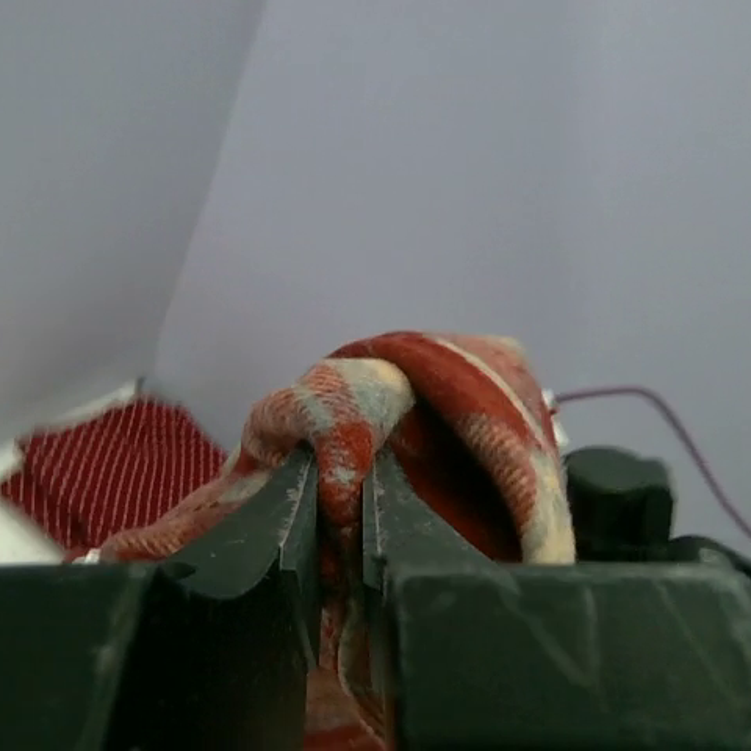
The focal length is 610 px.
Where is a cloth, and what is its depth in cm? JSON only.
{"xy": [93, 477], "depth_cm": 71.9}
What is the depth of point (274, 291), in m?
0.84
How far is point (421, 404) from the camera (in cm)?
15.3
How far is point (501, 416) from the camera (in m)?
0.14
